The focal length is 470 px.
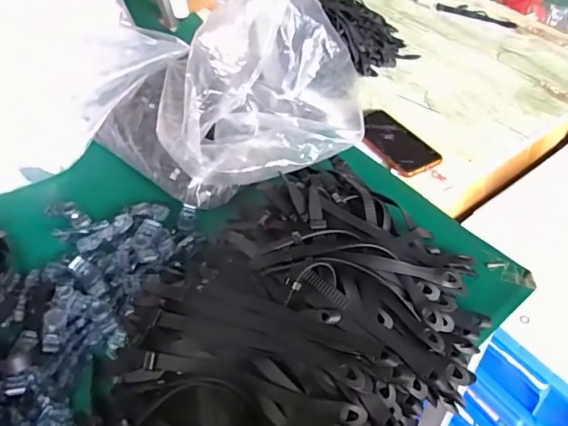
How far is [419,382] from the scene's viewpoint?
1.275ft

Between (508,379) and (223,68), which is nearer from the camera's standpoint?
(223,68)

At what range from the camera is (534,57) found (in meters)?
0.945

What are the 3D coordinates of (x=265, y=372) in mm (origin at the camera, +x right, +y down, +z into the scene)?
(-14, 129, 386)

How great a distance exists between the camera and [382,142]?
74.2 centimetres

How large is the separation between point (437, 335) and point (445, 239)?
0.142 m

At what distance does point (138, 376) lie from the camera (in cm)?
41.6

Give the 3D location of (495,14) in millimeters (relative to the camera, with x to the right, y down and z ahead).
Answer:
(503, -472, 1079)

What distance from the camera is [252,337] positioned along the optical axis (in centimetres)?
40.0

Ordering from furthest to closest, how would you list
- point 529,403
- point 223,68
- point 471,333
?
point 529,403 > point 223,68 > point 471,333

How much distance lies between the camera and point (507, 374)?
0.704 m

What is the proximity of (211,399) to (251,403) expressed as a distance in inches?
1.40

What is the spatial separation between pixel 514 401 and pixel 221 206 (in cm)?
55.5

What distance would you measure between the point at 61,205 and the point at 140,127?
0.430 feet

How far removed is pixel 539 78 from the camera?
880mm

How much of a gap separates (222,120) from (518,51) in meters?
0.724

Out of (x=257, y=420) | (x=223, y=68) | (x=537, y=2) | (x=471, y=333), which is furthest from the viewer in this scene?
(x=537, y=2)

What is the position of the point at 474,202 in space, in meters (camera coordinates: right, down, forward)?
(0.330, -0.019, 0.784)

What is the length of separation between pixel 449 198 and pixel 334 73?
0.257 meters

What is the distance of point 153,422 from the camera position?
39.2cm

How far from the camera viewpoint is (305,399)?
0.371 m

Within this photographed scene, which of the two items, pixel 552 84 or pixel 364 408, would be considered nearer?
pixel 364 408

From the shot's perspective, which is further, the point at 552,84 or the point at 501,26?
the point at 501,26
